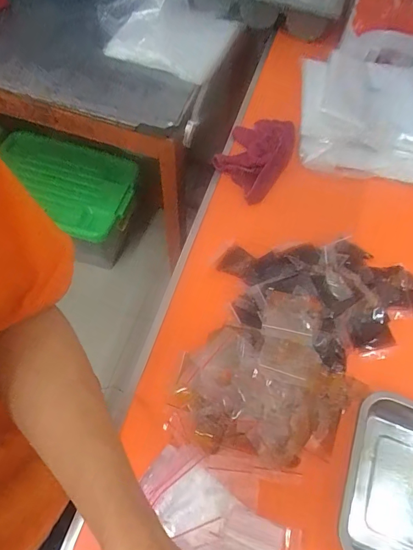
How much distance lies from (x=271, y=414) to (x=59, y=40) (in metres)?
1.00

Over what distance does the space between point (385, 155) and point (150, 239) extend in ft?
2.75

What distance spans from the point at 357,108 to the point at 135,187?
770mm

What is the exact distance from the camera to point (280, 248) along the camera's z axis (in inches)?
27.30

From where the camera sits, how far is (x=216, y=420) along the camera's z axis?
1.763ft

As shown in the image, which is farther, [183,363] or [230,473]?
[183,363]

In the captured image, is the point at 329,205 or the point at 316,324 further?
the point at 329,205

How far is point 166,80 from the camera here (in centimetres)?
87.7

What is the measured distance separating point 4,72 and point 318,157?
701 mm

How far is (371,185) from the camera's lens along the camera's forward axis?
76.1 centimetres

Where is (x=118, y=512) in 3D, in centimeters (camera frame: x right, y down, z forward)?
(-6.2, 16.8, 28.4)

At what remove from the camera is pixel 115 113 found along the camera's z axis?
0.83 meters

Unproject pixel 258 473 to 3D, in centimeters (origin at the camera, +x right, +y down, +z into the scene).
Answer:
(6.9, 26.0, 52.7)

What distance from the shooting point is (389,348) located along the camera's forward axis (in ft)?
2.05

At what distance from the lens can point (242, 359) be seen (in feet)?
1.79

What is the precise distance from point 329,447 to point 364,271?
11.21 inches

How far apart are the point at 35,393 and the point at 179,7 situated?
81.9 cm

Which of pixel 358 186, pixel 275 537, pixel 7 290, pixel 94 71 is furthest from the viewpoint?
pixel 94 71

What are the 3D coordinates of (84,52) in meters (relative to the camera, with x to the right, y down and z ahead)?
(-0.288, -0.524, 0.949)

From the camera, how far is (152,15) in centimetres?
84.2

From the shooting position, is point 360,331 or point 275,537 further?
point 360,331

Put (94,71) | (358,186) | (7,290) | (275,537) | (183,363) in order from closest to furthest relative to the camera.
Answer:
(7,290) → (275,537) → (183,363) → (358,186) → (94,71)

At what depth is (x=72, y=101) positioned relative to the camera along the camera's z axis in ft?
2.77
